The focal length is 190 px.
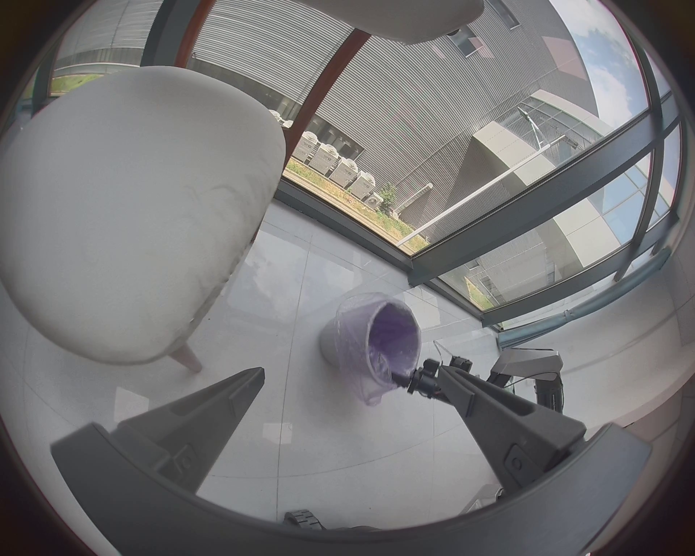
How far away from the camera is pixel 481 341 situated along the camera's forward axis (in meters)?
1.63

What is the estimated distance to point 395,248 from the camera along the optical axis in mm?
1027

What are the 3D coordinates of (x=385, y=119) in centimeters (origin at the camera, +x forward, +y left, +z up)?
(50.6, -12.1, 53.1)

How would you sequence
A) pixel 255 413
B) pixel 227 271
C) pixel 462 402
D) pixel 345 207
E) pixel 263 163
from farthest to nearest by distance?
1. pixel 345 207
2. pixel 255 413
3. pixel 263 163
4. pixel 227 271
5. pixel 462 402

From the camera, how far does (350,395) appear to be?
0.57m

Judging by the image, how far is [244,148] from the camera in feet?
0.44

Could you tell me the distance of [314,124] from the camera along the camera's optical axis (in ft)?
1.74

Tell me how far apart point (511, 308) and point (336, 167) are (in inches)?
83.66

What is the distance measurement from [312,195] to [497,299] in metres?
1.86

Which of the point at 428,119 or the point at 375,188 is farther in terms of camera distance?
the point at 375,188

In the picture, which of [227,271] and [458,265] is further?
[458,265]

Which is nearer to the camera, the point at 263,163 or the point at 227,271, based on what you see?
the point at 227,271

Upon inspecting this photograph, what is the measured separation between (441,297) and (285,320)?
3.873 ft

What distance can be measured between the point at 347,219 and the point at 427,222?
0.39 m

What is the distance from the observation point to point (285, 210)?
2.299 feet

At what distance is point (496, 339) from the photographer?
7.120 feet

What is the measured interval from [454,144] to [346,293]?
2.321 ft

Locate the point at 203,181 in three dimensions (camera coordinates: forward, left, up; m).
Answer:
(0.099, 0.099, 0.067)

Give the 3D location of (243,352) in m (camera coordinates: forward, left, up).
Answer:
(0.426, 0.272, -0.188)

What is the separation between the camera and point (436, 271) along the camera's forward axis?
3.044 ft

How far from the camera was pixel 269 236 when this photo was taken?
24.14 inches

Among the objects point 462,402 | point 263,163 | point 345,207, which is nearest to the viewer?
point 462,402

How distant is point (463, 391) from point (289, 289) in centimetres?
57.1
